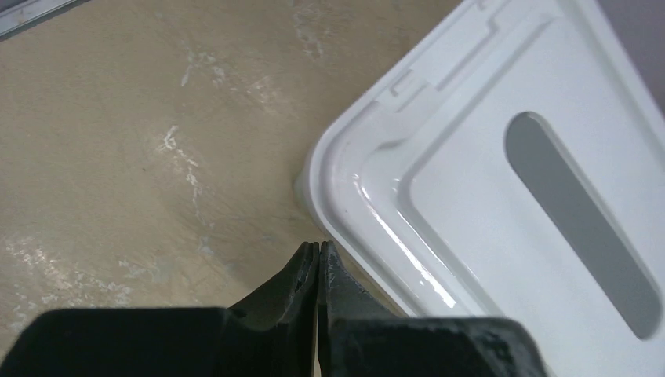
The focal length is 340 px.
Q1. I'd like to know which is nearer the camera: pixel 153,201 or pixel 408,109. Answer in a sentence.
A1. Pixel 408,109 is the nearer one.

Q2. What's nearer the camera in this picture, pixel 299,259 or pixel 44,116? Answer in a sentence.
A2. The nearer one is pixel 299,259.

Q3. I want to know how far pixel 25,210 is from the camera. Answer in a sentence.
A3. It's about 8.8 inches away.

Q4. Pixel 81,21 — depth? Tell me briefly.
A4. 9.4 inches.

Q5. Roughly how far is pixel 81,21 from pixel 44,116 in the actual scene? Answer in a sentence.
A5. It comes to 2.9 inches.

Q6. What is the distance between the camera and pixel 372,252? Answer in a sentence.
A6. I'd estimate 5.3 inches.

